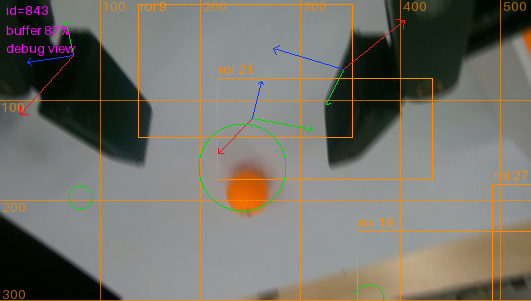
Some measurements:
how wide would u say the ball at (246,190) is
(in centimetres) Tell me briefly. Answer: The width across the ball at (246,190) works out to 4.0 centimeters.
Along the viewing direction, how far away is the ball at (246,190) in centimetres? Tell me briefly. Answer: The ball at (246,190) lies at roughly 24.7 centimeters from the camera.
